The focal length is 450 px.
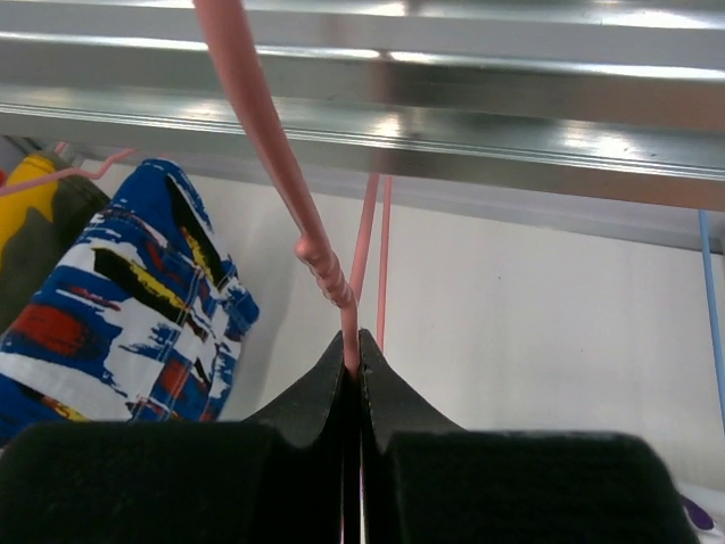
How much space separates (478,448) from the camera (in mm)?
33

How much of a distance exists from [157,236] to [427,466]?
1.222 feet

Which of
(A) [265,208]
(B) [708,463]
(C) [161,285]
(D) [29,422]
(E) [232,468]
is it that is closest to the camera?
(E) [232,468]

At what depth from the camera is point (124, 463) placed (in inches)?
1.25

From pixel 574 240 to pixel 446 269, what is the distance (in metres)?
0.180

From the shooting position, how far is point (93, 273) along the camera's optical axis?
0.315m

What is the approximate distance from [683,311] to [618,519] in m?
0.651

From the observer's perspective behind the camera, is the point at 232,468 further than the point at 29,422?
No

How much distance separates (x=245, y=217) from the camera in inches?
26.73

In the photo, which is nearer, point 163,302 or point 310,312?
point 163,302

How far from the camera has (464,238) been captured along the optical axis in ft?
2.054

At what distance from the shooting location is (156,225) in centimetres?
35.8

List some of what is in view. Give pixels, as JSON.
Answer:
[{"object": "empty pink hanger", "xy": [266, 136]}]

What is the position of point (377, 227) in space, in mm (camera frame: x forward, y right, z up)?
(649, 22, 65)

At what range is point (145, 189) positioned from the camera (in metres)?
0.353

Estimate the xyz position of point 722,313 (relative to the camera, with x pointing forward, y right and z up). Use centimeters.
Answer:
(54.8, 44.8, -5.2)

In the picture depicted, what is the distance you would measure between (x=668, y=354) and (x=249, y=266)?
55.3 centimetres

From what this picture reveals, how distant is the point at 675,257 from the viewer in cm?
58.5
